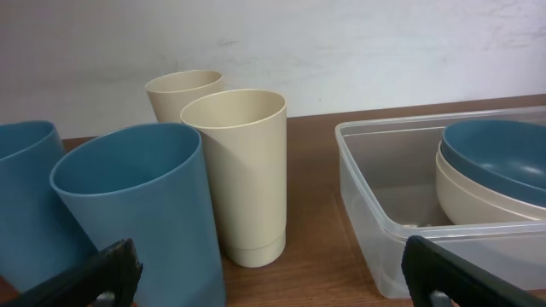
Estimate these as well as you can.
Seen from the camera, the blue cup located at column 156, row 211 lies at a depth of 15.5 centimetres.
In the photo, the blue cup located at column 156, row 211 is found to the left of the gripper.
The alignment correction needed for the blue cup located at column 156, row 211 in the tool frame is 6.5 centimetres left and 2.5 centimetres down.
